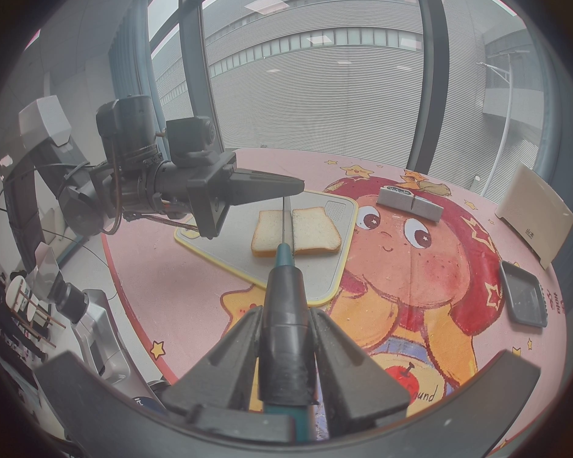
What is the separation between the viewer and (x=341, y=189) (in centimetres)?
29.7

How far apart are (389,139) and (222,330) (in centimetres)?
97.4

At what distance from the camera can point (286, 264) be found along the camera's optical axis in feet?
0.309

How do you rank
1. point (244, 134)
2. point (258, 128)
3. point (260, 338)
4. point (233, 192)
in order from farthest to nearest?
1. point (244, 134)
2. point (258, 128)
3. point (233, 192)
4. point (260, 338)

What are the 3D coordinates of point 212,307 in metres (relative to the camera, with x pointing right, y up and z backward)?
(-0.076, -0.081, -0.143)

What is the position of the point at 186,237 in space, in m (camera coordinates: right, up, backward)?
(-0.155, -0.013, -0.221)

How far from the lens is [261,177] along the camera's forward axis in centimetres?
15.0

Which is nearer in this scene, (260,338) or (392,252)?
(260,338)

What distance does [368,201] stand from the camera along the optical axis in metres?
0.262

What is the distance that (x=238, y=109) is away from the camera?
3.193 feet

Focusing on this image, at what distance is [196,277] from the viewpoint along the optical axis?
6.74 inches

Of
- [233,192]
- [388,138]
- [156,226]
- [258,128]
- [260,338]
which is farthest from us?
[258,128]

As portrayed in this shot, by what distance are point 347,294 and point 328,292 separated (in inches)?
0.82

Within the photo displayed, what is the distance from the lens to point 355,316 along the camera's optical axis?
128 millimetres

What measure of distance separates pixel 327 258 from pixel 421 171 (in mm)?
716

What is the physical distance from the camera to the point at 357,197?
274mm

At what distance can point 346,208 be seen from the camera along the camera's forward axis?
0.245 m

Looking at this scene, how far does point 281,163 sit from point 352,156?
0.615 metres

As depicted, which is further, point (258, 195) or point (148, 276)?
point (148, 276)

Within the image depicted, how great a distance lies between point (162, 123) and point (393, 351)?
7.001 feet

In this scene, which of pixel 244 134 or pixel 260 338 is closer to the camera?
pixel 260 338

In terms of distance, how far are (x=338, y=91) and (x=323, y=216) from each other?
84.1 cm

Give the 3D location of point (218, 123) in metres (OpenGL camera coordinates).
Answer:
(-0.582, 0.904, -1.137)
